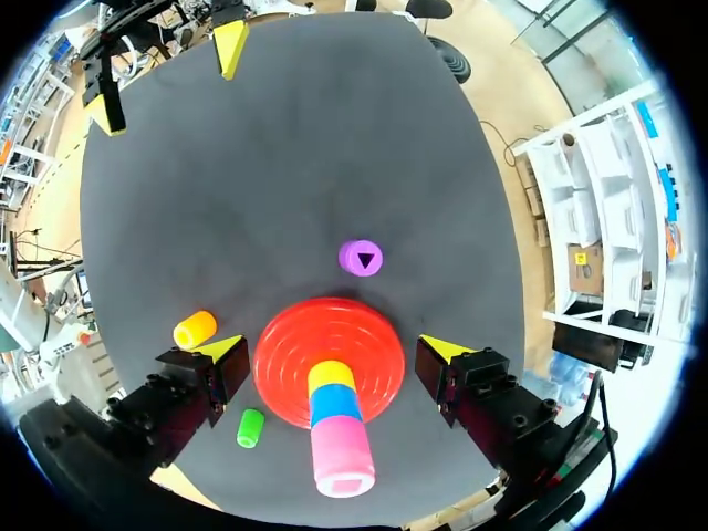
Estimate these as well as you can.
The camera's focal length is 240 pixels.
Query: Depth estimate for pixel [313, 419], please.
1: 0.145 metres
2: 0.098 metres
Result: 1
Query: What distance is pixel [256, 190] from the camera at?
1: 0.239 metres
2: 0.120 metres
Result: 1
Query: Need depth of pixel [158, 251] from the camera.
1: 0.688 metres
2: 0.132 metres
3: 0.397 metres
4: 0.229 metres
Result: 4
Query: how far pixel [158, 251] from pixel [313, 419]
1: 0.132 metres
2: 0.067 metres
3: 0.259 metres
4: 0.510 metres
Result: 3
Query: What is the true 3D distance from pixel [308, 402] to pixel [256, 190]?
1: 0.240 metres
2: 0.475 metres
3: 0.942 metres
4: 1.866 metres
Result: 1
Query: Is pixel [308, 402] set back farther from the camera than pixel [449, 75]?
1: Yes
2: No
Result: 2
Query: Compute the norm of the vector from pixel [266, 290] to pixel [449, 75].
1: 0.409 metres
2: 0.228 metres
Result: 1
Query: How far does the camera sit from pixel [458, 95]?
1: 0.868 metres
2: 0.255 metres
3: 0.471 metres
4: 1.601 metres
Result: 2
